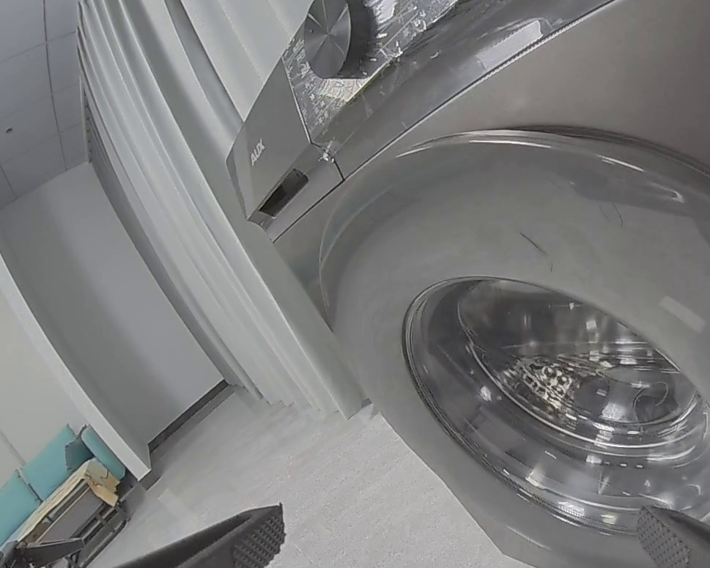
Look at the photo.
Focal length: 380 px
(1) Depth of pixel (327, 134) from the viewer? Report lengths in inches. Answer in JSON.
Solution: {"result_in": 11.8}
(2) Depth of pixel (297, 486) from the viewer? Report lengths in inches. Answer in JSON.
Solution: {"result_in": 56.3}
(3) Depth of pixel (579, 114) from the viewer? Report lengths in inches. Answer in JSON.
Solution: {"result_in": 6.4}
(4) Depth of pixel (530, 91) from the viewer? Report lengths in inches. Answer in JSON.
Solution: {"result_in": 6.8}
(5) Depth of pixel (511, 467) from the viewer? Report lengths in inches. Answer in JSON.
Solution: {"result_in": 15.0}
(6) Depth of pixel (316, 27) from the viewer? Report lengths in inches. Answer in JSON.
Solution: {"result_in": 9.9}
